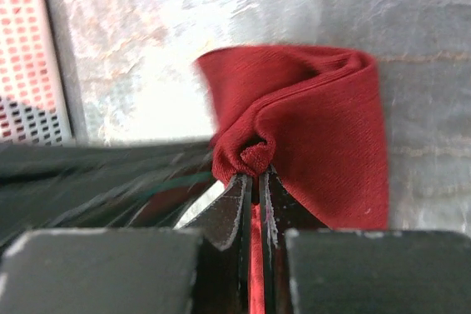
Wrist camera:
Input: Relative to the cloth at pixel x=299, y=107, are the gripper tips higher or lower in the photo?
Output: Lower.
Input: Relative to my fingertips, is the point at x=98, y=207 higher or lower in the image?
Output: Lower.
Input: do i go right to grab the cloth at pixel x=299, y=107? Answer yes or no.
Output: Yes.
